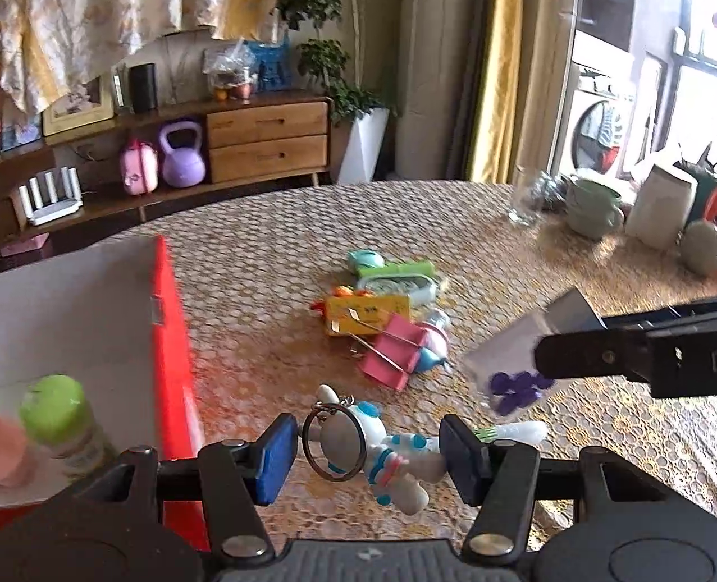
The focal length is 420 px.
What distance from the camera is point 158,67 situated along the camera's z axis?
1.493 meters

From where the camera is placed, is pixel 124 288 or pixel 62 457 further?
pixel 124 288

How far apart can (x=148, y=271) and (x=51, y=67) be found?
5.434ft

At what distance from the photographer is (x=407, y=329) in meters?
0.304

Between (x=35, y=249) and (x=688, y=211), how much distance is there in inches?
86.38

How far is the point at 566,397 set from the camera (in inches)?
12.07

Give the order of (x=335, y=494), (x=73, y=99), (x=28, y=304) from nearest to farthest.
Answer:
(x=335, y=494) → (x=28, y=304) → (x=73, y=99)

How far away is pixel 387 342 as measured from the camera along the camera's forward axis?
0.299 m

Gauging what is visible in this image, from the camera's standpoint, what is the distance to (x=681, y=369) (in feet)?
0.290

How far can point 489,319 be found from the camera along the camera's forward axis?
0.392 m

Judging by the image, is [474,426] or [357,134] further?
[357,134]

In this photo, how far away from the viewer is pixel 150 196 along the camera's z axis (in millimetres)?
1500

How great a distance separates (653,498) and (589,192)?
1.901 feet

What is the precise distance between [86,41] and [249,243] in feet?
5.053

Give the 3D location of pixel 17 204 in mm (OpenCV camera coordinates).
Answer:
(-1337, -369, 1223)

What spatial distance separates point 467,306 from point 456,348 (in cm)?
6.8

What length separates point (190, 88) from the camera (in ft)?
5.321

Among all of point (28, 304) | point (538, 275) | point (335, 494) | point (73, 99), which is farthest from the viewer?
point (73, 99)

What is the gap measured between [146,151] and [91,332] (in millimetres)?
1399

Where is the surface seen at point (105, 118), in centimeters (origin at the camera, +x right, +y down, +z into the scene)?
(-106.7, -74.6, 143.6)

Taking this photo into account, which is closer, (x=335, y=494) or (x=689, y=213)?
(x=335, y=494)

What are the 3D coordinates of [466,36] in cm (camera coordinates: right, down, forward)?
(45.8, -112.1, 155.3)

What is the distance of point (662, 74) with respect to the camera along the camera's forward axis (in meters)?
2.014
